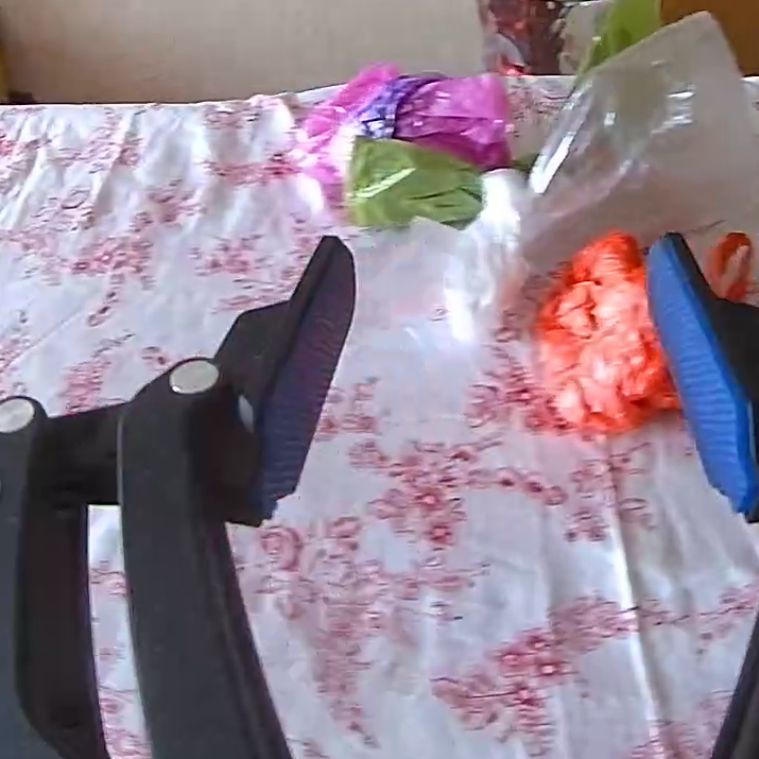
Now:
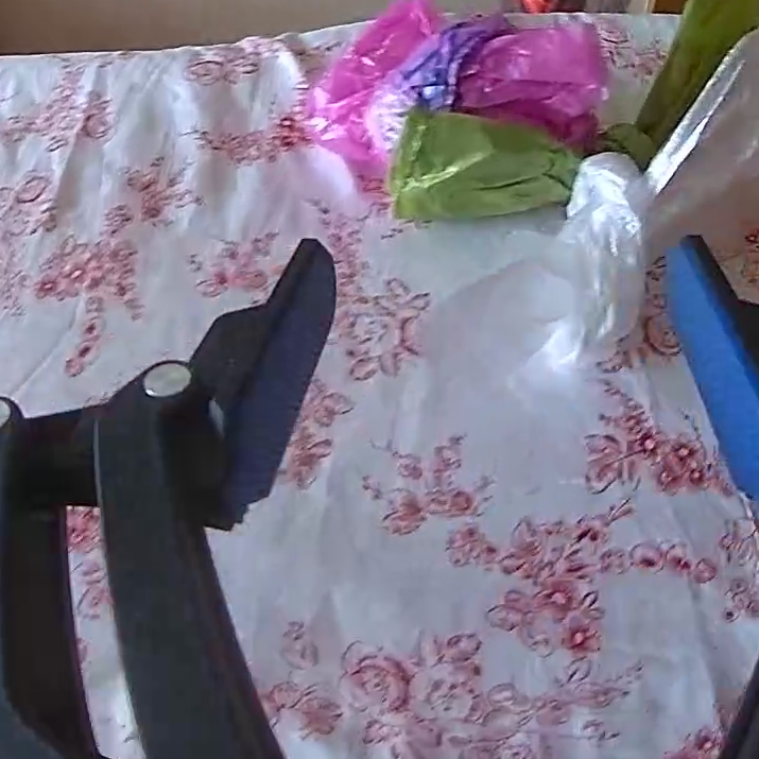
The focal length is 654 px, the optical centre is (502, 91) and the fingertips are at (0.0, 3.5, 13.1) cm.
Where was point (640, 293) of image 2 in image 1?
[518, 274]
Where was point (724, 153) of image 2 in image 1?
[598, 169]
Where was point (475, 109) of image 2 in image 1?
[409, 139]
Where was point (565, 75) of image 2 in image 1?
[477, 113]
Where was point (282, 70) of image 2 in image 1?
[278, 119]
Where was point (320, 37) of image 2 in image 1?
[312, 95]
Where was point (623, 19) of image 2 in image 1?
[562, 79]
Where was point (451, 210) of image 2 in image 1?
[394, 218]
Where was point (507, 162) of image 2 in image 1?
[428, 178]
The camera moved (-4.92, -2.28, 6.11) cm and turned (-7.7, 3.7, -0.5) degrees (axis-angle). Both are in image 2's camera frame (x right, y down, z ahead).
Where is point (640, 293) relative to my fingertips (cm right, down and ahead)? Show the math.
Match in image 1: (518, 274)
Lens distortion: small
With the camera's turn undone = (518, 274) rotated by (7.7, -3.7, 0.5) degrees = (475, 182)
Parallax in x = 475 − 640 = -165 px
Pixels from centre = 475 − 502 = -27 px
Depth = (focal length × move right − pixels from centre × move ahead) / parallax = (654 × (-4.92) − (-27) × 6.11) / (-165) = (-3217.68 − (-164.97)) / (-165) = -3052.71 / (-165) = 18.5 cm
Right of the camera ≈ 4.1 cm
Down from the camera ≈ 6.0 cm
From the fingertips = (right, down, depth) − fingertips = (4.1, 6.0, 18.5) − (0.0, 3.5, 13.1) = (4.1, 2.5, 5.4) cm
Between the fingers? no
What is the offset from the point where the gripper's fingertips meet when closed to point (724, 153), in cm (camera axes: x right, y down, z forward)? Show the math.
Match in image 1: (598, 169)
Lens distortion: small
With the camera's turn undone = (598, 169) rotated by (7.7, -3.7, 0.5) degrees = (554, 81)
Parallax in x = 554 − 724 = -170 px
Pixels from centre = 554 − 502 = 52 px
Depth = (focal length × move right − pixels from centre × move ahead) / parallax = (654 × (-4.92) − 52 × 6.11) / (-170) = (-3217.68 − 317.72) / (-170) = -3535.4 / (-170) = 20.8 cm
Right of the camera ≈ 7.4 cm
Down from the camera ≈ 2.1 cm
From the fingertips = (right, down, depth) − fingertips = (7.4, 2.1, 20.8) − (0.0, 3.5, 13.1) = (7.4, -1.4, 7.7) cm
Between the fingers? no
